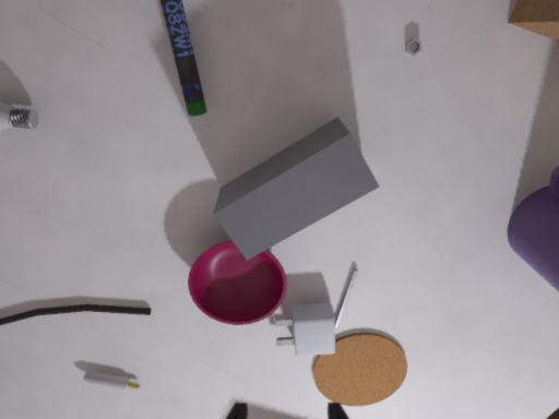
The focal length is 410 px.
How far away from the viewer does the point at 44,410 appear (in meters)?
0.42

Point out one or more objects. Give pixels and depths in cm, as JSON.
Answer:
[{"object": "nut", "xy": [417, 49], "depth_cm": 28.4}, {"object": "charger", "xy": [310, 330], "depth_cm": 35.5}, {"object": "block", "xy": [294, 189], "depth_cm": 27.2}, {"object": "bowl", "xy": [237, 285], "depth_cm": 35.7}, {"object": "marker", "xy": [183, 56], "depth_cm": 27.3}, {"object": "bulb", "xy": [18, 117], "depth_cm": 28.2}]

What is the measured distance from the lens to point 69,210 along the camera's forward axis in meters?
0.33

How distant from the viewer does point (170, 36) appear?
26.9 centimetres

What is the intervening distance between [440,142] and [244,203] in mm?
159

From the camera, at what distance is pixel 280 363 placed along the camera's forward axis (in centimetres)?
39.9

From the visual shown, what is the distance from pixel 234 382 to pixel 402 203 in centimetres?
23.9

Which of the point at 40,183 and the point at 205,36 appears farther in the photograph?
the point at 40,183

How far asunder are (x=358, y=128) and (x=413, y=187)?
0.07 m

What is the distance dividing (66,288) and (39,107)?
6.13 inches

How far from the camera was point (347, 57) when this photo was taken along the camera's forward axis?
0.947 feet

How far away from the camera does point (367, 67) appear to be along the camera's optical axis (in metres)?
0.29

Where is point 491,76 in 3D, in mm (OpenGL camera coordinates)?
(152, 95, -296)

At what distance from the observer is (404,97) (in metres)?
0.30

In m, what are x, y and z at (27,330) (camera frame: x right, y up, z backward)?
(-0.229, -0.110, -0.376)

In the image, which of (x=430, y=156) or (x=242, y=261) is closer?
(x=430, y=156)

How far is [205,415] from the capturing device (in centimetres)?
42.5

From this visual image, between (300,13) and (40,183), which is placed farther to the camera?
(40,183)
